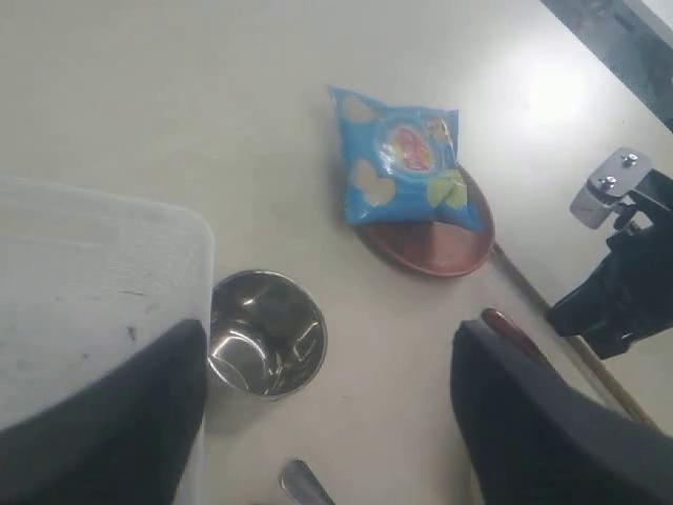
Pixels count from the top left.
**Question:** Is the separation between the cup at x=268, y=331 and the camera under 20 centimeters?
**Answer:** No.

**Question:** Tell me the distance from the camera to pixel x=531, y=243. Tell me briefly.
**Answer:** About 51.0 centimeters from the camera.

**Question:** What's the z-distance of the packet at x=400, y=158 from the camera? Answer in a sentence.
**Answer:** I'd say 42.1 centimeters.

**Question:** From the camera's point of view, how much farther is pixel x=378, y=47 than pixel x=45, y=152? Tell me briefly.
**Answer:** Approximately 22.8 centimeters.

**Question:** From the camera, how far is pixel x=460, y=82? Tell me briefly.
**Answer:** Estimated at 61.0 centimeters.

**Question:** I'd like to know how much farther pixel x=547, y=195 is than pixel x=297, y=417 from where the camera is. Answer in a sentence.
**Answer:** That's about 23.8 centimeters.

